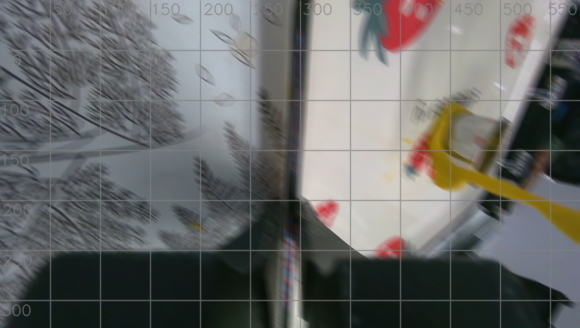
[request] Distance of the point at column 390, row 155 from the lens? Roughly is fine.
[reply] roughly 204 millimetres
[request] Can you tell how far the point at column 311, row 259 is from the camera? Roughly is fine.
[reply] roughly 73 millimetres
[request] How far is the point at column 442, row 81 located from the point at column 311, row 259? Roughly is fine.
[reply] roughly 194 millimetres
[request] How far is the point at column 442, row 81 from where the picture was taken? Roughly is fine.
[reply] roughly 212 millimetres
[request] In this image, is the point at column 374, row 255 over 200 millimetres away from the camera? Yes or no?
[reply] yes
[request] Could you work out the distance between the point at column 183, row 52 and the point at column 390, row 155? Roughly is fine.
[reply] roughly 154 millimetres
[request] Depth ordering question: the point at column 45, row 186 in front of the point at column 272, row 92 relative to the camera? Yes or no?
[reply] yes
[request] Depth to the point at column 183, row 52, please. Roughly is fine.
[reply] roughly 93 millimetres
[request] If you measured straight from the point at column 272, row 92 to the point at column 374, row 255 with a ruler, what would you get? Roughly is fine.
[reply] roughly 194 millimetres
